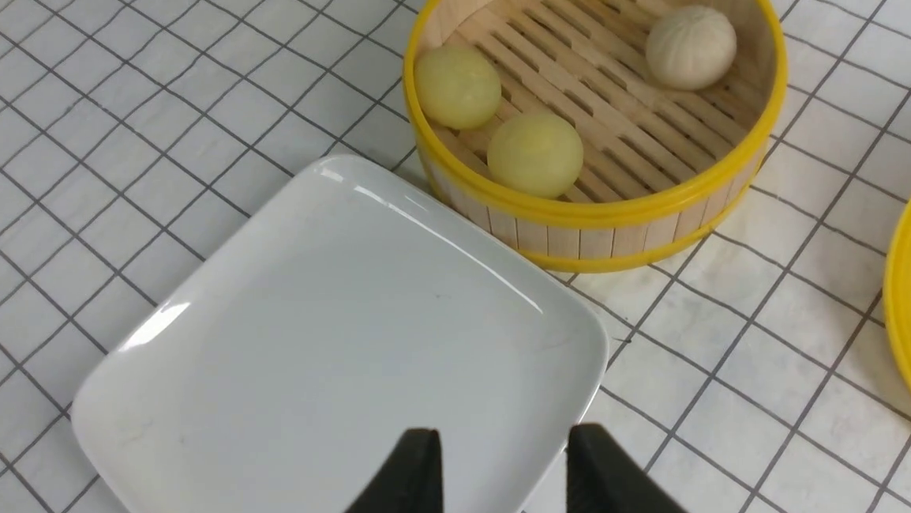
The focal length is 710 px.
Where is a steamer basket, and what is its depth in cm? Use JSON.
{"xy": [673, 141], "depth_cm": 43.4}
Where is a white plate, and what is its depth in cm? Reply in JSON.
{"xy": [365, 323], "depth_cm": 43.1}
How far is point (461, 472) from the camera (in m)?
0.39
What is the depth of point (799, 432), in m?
0.38
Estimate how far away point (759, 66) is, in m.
0.43
